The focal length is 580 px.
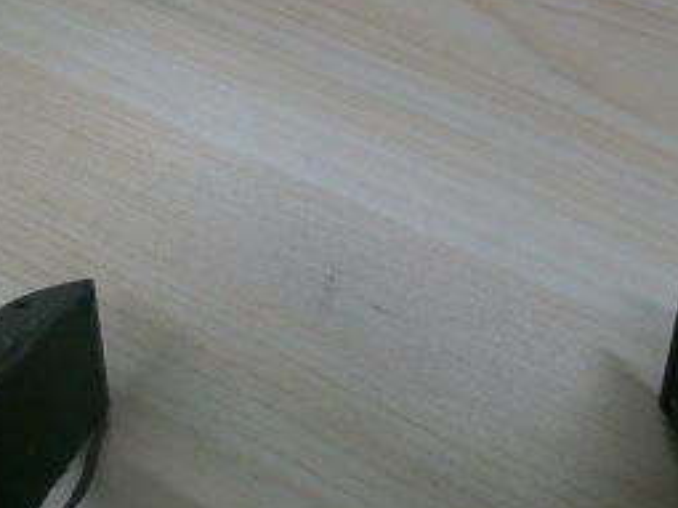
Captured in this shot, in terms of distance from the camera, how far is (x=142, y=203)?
0.385 feet

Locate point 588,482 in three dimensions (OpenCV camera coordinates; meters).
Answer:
(0.041, 0.037, 0.094)

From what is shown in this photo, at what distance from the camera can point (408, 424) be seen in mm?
98

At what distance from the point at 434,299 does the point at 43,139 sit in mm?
90

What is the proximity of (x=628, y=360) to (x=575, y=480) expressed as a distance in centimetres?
2.4

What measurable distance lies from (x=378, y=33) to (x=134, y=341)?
0.298 ft

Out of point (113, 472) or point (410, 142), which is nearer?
point (113, 472)

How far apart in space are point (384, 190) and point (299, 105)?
0.029 meters

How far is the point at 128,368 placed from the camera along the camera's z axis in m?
0.101

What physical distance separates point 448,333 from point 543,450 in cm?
2.5

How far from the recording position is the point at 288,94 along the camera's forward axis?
0.131 meters

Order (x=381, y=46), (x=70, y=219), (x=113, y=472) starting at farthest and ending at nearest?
1. (x=381, y=46)
2. (x=70, y=219)
3. (x=113, y=472)

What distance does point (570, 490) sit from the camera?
9.3 centimetres

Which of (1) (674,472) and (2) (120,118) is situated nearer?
(1) (674,472)

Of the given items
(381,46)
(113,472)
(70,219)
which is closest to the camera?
(113,472)

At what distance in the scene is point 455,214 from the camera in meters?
0.117

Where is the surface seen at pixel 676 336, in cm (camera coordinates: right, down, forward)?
(4.9, 1.2, 8.3)

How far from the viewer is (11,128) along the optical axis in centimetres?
12.6

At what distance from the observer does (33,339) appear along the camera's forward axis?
0.067 metres

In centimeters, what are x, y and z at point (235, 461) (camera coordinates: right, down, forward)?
(-1.7, 3.4, 9.4)

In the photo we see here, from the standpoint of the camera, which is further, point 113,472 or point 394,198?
point 394,198

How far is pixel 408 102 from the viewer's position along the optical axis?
0.130 m

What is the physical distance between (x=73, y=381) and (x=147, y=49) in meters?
0.091
